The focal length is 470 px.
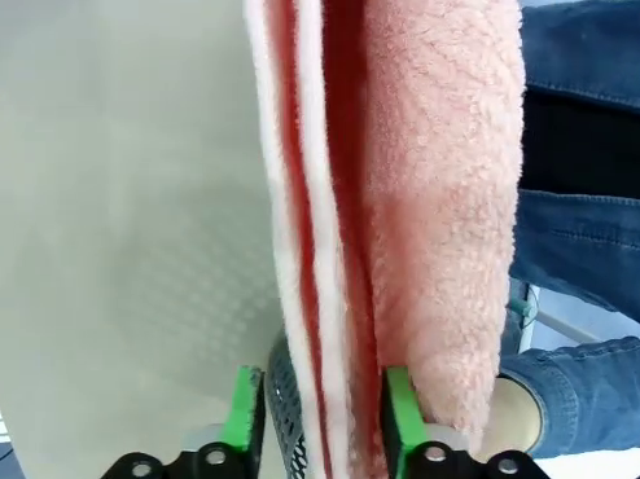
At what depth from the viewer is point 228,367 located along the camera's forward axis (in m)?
0.588

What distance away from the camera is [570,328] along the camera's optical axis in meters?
1.793

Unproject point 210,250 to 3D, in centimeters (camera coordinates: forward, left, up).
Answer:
(54.9, 13.0, -1.2)

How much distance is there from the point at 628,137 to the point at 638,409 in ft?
0.792

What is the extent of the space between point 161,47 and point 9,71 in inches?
7.03

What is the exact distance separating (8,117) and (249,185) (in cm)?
29.8

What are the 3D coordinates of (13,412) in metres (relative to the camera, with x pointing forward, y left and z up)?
(0.493, 0.404, -0.221)

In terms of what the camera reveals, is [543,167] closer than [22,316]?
Yes

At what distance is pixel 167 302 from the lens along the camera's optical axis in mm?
542

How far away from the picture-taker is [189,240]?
537 mm

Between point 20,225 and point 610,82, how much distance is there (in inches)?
24.61

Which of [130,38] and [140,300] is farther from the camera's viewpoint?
[140,300]

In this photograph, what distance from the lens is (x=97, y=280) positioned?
1.663 feet

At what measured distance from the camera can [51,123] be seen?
1.482 ft

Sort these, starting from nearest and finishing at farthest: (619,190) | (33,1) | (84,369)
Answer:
(619,190), (33,1), (84,369)

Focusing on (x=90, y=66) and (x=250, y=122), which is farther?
(x=250, y=122)

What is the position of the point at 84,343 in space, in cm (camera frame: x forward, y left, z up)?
(51.5, 28.9, -12.4)

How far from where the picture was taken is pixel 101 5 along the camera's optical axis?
442mm

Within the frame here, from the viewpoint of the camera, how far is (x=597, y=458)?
102.4 cm

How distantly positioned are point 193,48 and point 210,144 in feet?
0.375

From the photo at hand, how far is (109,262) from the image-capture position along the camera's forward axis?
1.666 ft

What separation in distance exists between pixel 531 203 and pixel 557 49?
162 mm

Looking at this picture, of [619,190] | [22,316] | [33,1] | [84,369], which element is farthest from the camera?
[84,369]
